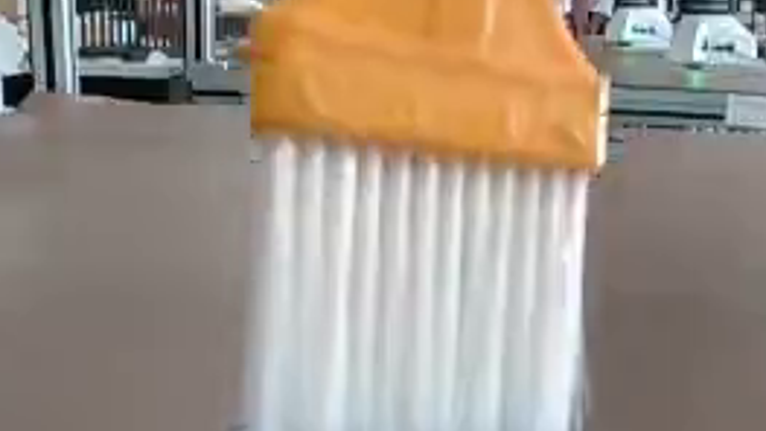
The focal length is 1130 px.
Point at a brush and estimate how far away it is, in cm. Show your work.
Position in the image: (432, 103)
Opposite edges: (254, 64), (592, 67)
Span in pixels = sqrt((592 - 254)^2 + (67 - 64)^2) = 338 px
Real span: about 3.6 cm
Depth = focal length * real span / span in pixels = 1130 * 3.6 / 338 = 12.0 cm
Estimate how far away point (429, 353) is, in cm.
11.7
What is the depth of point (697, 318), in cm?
53.4
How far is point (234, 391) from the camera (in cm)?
41.2
